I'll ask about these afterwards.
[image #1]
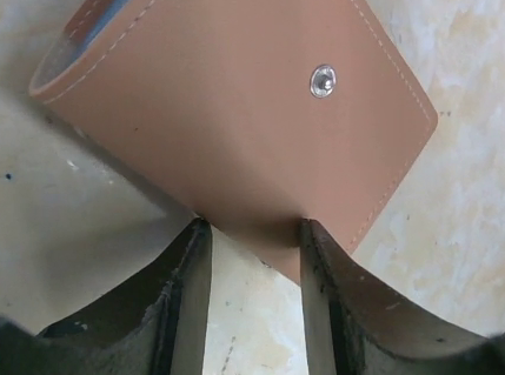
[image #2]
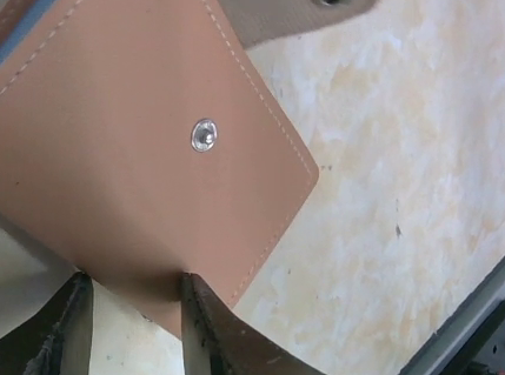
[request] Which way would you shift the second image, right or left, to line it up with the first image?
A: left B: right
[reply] B
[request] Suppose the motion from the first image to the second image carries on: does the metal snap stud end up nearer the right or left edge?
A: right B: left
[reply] B
